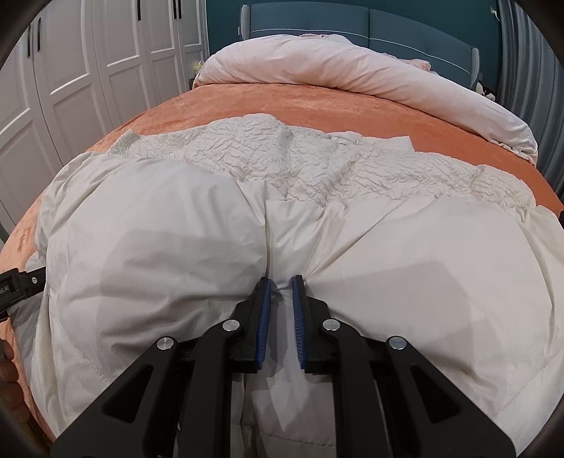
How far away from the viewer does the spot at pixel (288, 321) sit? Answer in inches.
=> Looks like 4.1 in.
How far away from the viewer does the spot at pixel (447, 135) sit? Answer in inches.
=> Looks like 16.0 in.
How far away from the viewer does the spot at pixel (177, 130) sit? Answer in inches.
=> Looks like 14.5 in.
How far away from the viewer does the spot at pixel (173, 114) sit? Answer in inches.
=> Looks like 18.2 in.
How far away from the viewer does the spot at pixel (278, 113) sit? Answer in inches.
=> Looks like 16.2 in.
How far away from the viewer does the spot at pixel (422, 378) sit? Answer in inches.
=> Looks like 1.7 in.
